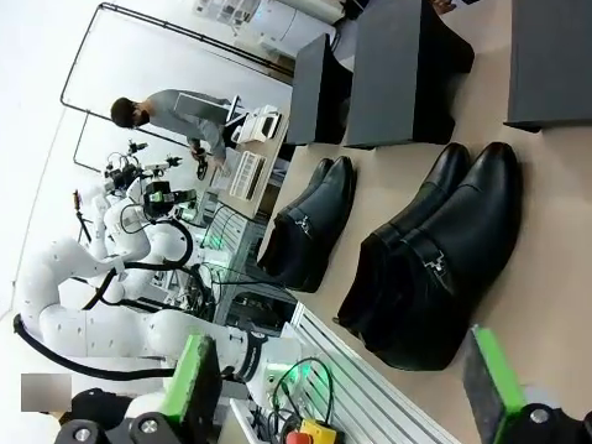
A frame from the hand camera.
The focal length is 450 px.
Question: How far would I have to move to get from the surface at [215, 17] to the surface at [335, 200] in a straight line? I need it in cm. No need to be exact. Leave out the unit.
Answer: 522

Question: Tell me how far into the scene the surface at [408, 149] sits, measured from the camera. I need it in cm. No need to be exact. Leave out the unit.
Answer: 70

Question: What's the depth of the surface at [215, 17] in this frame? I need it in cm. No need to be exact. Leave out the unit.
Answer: 524

